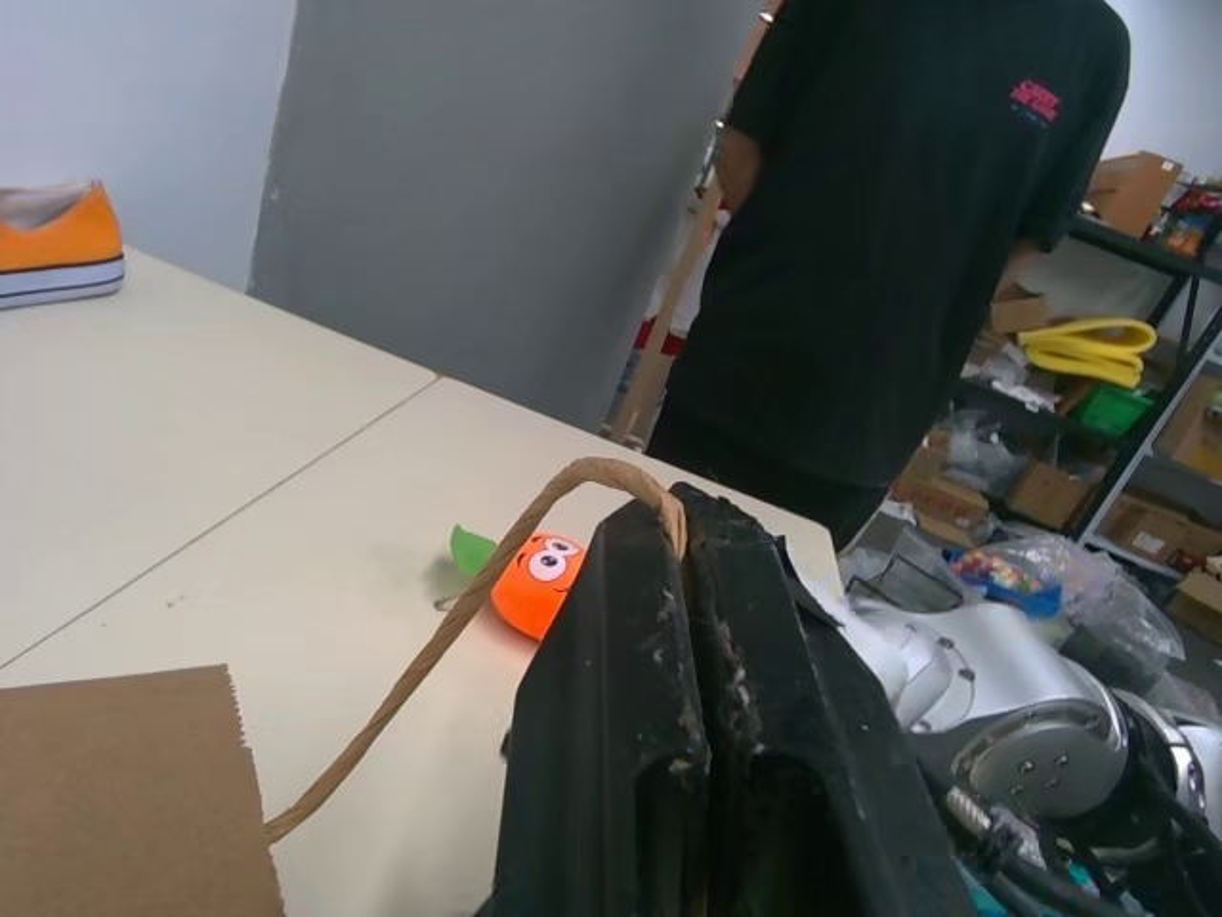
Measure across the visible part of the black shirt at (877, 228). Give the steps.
Real span ≈ 37.7 cm
Edges: (716, 148), (996, 288)
Apparent span = √((996 - 716)² + (288 - 148)²) = 313 px
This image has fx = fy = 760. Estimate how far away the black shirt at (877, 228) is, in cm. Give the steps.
Depth = focal length × real span / apparent span = 760 × 37.7 / 313 = 91.5 cm
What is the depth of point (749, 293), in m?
0.91
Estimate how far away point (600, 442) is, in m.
0.71
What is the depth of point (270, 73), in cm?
83.2
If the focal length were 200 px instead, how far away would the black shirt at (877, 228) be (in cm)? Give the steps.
Depth = focal length × real span / apparent span = 200 × 37.7 / 313 = 24.1 cm
